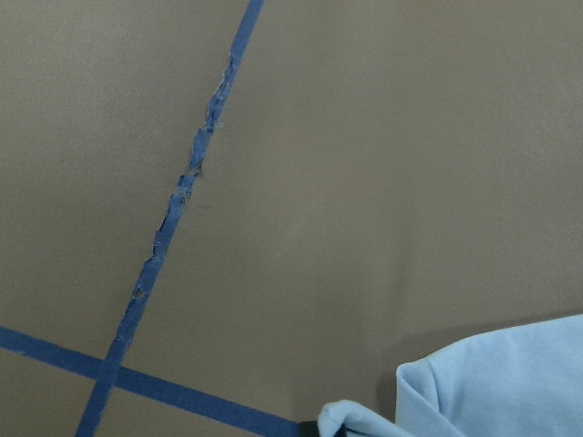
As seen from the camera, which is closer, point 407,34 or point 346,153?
point 346,153

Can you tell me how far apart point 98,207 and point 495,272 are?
8.72 inches

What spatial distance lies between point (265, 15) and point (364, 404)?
248mm

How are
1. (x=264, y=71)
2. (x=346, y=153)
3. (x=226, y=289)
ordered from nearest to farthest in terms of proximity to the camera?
(x=226, y=289) < (x=346, y=153) < (x=264, y=71)

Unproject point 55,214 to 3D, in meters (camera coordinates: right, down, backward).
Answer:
(-0.139, -0.004, -0.249)

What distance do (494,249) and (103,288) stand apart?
0.21 meters

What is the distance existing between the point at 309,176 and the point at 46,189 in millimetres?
158

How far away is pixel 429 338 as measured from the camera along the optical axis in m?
0.21

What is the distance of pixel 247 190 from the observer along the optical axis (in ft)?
0.80

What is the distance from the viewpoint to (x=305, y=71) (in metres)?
0.27

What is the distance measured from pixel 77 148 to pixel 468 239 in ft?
0.77

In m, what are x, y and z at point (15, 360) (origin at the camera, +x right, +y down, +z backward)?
(-0.145, 0.074, -0.221)

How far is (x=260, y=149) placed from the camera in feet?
0.83

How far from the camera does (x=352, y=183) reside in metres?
0.24

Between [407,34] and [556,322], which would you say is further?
[407,34]

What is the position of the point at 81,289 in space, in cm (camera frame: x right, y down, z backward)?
(-11.5, 3.7, -23.2)

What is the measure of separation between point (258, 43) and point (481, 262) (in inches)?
7.61

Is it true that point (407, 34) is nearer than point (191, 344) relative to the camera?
No

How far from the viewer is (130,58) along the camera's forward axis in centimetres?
28.4

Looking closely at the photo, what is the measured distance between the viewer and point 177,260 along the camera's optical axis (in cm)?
23.2

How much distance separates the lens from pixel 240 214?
23.8cm

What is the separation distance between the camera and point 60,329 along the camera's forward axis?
225 millimetres

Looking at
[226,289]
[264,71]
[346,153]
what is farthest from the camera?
[264,71]
